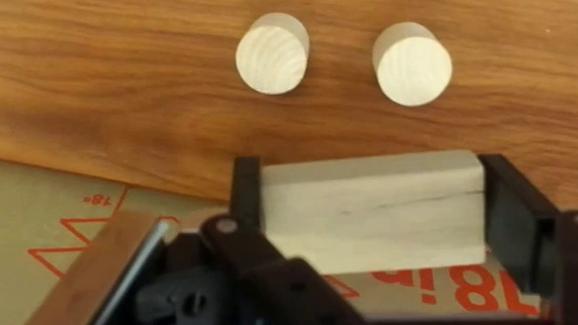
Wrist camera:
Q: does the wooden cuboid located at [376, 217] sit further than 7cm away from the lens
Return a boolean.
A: True
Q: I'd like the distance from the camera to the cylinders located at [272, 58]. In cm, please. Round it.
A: 23
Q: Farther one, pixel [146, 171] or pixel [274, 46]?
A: pixel [146, 171]
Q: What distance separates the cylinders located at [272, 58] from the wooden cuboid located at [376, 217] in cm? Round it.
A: 10
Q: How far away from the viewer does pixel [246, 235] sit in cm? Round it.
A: 12
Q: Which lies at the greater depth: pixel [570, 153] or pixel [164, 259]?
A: pixel [570, 153]
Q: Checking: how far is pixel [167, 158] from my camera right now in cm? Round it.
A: 29
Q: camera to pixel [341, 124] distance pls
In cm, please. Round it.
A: 27
